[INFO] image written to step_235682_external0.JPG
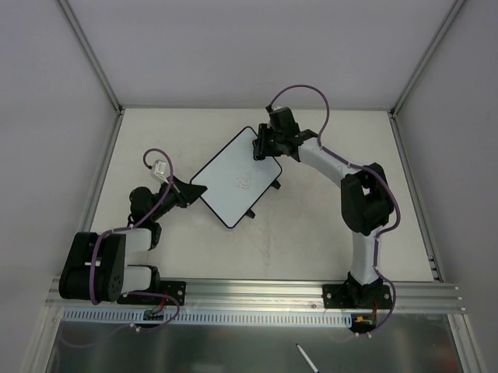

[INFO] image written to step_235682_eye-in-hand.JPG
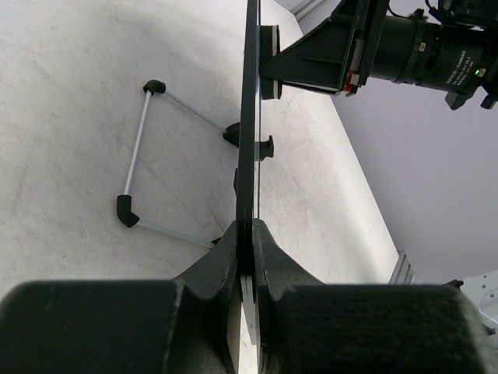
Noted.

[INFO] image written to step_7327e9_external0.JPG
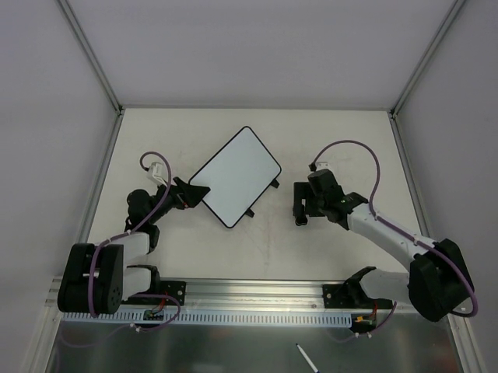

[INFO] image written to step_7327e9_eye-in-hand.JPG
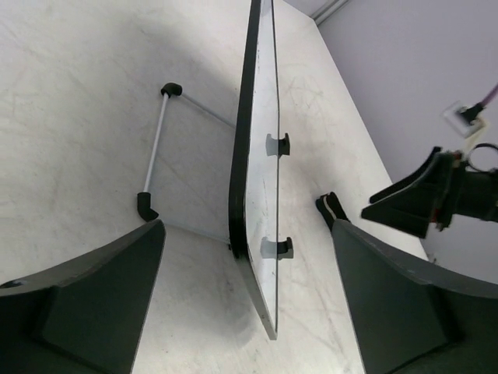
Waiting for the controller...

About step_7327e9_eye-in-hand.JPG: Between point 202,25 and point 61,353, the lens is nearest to point 61,353.
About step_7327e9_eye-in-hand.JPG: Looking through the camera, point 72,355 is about 7.6 cm away.
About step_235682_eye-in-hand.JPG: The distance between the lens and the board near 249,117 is 14.3 cm.
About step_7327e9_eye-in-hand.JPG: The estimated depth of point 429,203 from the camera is 35.5 cm.
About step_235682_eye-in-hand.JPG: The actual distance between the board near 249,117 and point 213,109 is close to 25.3 cm.
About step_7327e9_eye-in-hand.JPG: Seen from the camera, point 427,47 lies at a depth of 75.1 cm.
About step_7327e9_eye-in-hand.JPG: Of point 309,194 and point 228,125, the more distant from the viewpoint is point 309,194.
